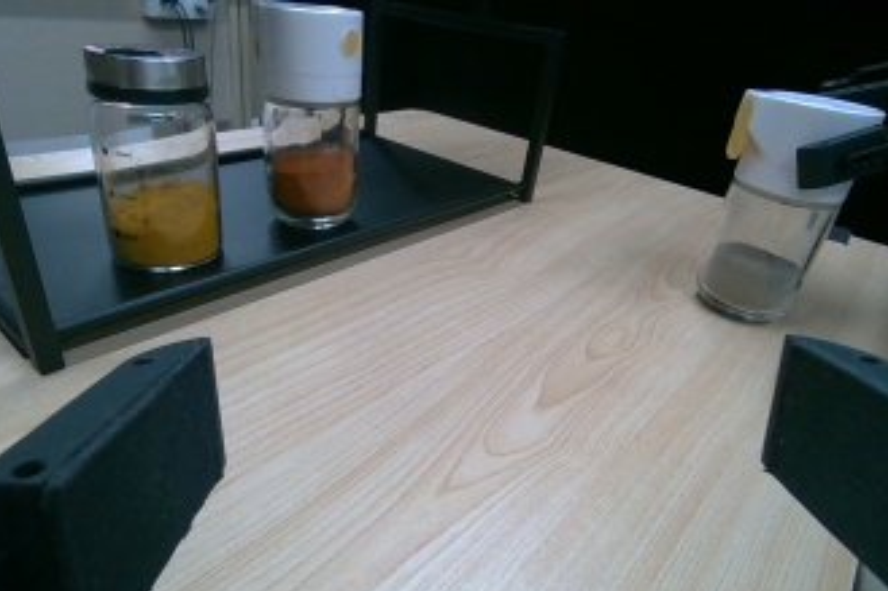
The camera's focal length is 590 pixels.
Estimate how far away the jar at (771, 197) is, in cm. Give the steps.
Physical span ≈ 6.5 cm
Edge pixels: (732, 180), (833, 226)
Span in pixels = sqrt((833 - 732)^2 + (226 - 180)^2) = 111 px
Distance = focal length * physical span / span in pixels = 590 * 6.5 / 111 = 34.5 cm
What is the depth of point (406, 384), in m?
0.284
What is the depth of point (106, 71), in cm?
27.9
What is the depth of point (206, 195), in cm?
33.1
